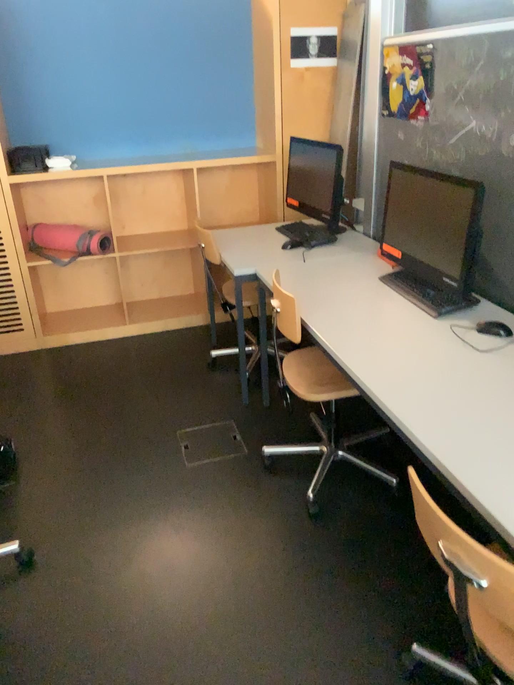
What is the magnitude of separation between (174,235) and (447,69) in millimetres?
2111

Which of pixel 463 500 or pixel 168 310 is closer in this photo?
pixel 463 500

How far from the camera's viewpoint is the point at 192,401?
300 cm

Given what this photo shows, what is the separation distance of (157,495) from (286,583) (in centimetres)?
68

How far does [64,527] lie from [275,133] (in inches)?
103

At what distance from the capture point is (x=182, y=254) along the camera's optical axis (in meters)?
4.11

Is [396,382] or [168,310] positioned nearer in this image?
[396,382]

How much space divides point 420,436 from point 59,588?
1.32m

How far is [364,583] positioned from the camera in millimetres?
1868

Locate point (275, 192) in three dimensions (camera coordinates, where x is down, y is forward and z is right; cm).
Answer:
(-95, 381, 13)

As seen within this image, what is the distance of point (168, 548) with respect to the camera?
204 cm

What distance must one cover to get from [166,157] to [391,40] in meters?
1.79

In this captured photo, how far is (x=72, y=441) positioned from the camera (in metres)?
2.69

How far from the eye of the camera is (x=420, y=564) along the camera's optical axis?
6.30ft

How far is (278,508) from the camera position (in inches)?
87.1

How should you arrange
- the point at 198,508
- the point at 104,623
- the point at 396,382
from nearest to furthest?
the point at 396,382 → the point at 104,623 → the point at 198,508

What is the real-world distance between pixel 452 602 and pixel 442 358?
691 mm

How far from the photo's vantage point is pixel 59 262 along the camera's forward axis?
368cm

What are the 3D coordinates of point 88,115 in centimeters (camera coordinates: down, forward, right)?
(-140, 361, -106)

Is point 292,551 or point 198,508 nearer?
point 292,551

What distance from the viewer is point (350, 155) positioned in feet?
11.7

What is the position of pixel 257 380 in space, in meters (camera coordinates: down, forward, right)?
(0.23, 2.85, 0.01)

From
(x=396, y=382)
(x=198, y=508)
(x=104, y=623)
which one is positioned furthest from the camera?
(x=198, y=508)
